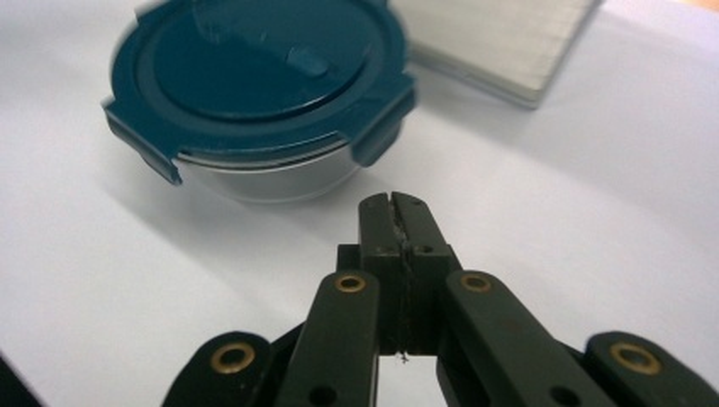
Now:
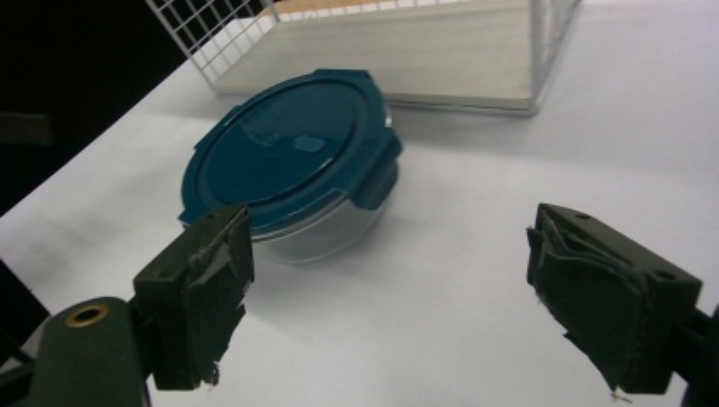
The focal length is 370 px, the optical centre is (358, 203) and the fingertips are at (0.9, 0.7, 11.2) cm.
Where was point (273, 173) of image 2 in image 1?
[254, 86]
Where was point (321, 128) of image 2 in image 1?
[324, 47]
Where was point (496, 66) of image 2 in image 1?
[510, 43]
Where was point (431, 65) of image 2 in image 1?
[442, 17]
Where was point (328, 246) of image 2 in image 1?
[291, 192]
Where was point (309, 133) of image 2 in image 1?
[312, 46]
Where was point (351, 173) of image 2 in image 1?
[359, 118]
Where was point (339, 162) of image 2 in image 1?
[343, 99]
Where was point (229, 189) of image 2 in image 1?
[185, 88]
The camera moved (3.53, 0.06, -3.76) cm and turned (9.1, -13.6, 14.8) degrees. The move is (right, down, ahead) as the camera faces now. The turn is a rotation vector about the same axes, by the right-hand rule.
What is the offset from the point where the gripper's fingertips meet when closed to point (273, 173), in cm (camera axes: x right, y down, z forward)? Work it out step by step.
In image 1: (254, 86)
Lens distortion: small
Without the rotation = (254, 86) rotated by (-9.1, 13.6, -14.8) degrees = (328, 168)
Parallax in x = 328 - 273 = 55 px
Pixels from centre = 328 - 358 = -30 px
Depth = (focal length * move right - pixels from centre * move ahead) / parallax = (370 * 3.53 - (-30) * (-3.76)) / 55 = (1306.1 - 112.8) / 55 = 1193.3 / 55 = 21.7 cm
Right of the camera = (x - centre x) * depth / focal length = (273 - 358) * 21.7 / 370 = -5.0 cm
Down from the camera = (y - centre y) * depth / focal length = (173 - 203) * 21.7 / 370 = -1.8 cm
From the fingertips = (right, down, depth) - fingertips = (-5.0, -1.8, 21.7) - (0.9, 0.7, 11.2) = (-5.9, -2.5, 10.5) cm
If I closed now, would that point be between the fingertips? no
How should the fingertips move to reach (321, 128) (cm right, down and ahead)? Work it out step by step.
In image 1: (324, 47)
Lens distortion: small
Without the rotation = (324, 47) rotated by (-9.1, 13.6, -14.8) degrees = (381, 114)
Parallax in x = 381 - 321 = 60 px
Pixels from centre = 381 - 358 = 23 px
Depth = (focal length * move right - pixels from centre * move ahead) / parallax = (370 * 3.53 - 23 * (-3.76)) / 60 = (1306.1 - (-86.48)) / 60 = 1392.58 / 60 = 23.2 cm
Right of the camera = (x - centre x) * depth / focal length = (321 - 358) * 23.2 / 370 = -2.3 cm
Down from the camera = (y - centre y) * depth / focal length = (128 - 203) * 23.2 / 370 = -4.7 cm
From the fingertips = (right, down, depth) - fingertips = (-2.3, -4.7, 23.2) - (0.9, 0.7, 11.2) = (-3.2, -5.4, 12.0) cm
If I closed now, would that point be between the fingertips? no
